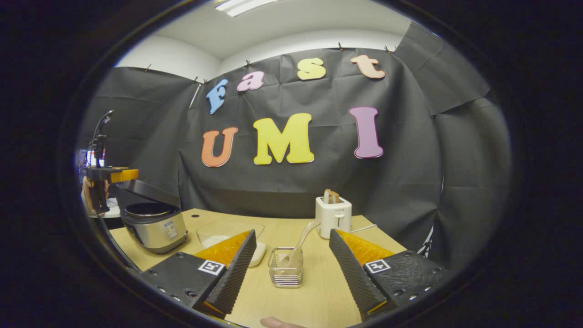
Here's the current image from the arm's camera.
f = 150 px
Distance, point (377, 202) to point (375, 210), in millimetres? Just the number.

48

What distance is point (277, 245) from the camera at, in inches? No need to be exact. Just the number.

21

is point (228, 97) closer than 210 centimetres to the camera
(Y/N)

Y

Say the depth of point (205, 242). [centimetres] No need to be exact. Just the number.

34

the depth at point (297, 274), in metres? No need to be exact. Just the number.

0.26

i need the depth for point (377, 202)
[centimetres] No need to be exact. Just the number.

67

